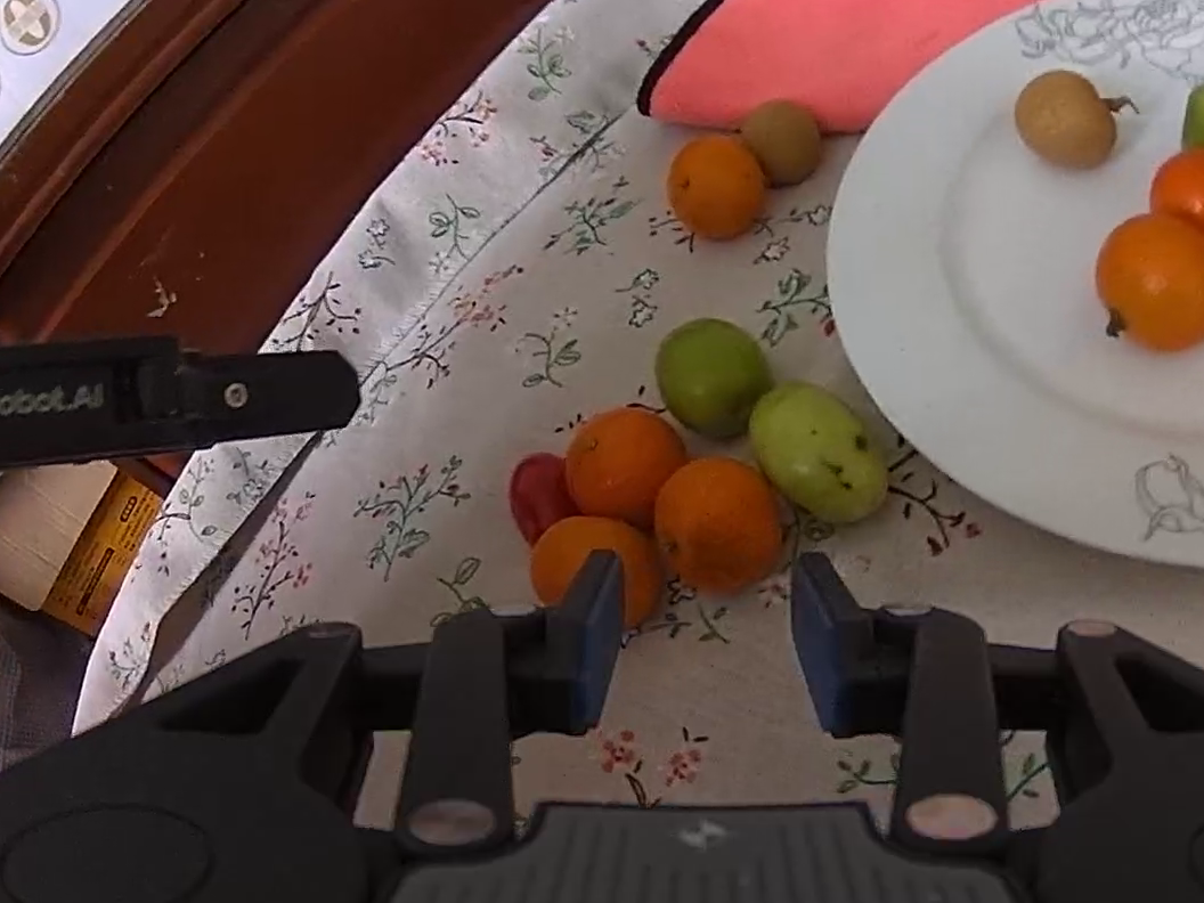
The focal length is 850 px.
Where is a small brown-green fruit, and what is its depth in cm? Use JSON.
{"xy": [781, 143], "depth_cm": 27.5}
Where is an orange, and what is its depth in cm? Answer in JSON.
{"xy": [718, 188], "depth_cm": 26.7}
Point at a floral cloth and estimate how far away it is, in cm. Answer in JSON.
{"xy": [1196, 626], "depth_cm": 14.1}
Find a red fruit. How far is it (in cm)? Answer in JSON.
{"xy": [538, 498], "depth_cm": 22.7}
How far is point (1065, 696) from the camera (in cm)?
7.8
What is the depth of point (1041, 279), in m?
0.20
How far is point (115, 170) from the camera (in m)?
0.28
